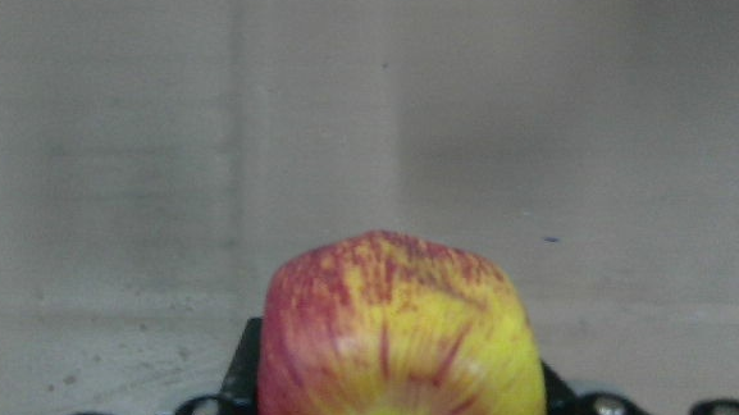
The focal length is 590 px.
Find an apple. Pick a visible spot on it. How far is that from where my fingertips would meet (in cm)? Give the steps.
Where the fingertips would meet: at (376, 350), depth ≈ 16.0 cm
Apple: at (398, 338), depth ≈ 11.0 cm
Ahead = object depth − fingertip depth = 11.0 − 16.0 = -5.0 cm
Right of the fingertips ≈ 0.0 cm
Down from the fingertips ≈ -2.0 cm
Straight-line distance = √(ahead² + right² + down²) = √((-5.0)² + 0.0² + (-2.0)²) = 5.4 cm
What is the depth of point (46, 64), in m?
0.245
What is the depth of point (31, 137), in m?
0.247
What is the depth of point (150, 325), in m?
0.252
